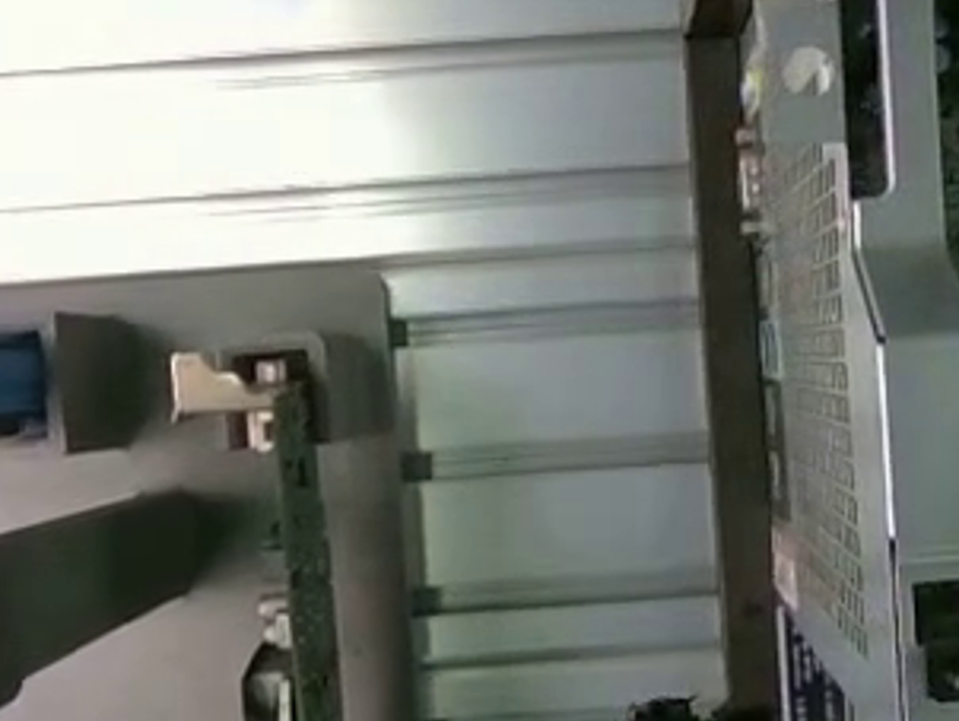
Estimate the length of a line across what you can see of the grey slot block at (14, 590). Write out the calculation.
Real span ≈ 2.8 cm
Opposite edges: (1, 535), (35, 671)
Apparent span = √((35 − 1)² + (671 − 535)²) = 140 px
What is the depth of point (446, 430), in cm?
36.8
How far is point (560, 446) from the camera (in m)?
0.367
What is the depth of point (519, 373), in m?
0.367
